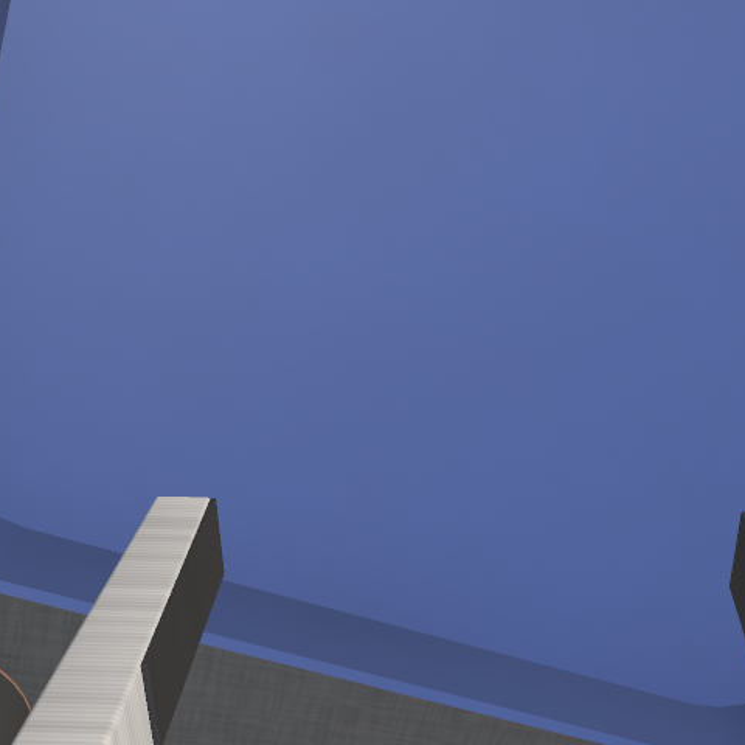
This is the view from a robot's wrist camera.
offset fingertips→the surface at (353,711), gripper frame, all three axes You'd move 3.6 cm to the left, 15.1 cm down and 12.4 cm forward.
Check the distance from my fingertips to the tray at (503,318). About 13.2 cm from the tray at (503,318).
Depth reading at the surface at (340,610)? Close to 27.9 cm.
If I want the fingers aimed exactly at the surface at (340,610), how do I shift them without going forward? 3.7 cm to the left and 11.3 cm down, then it's aligned.
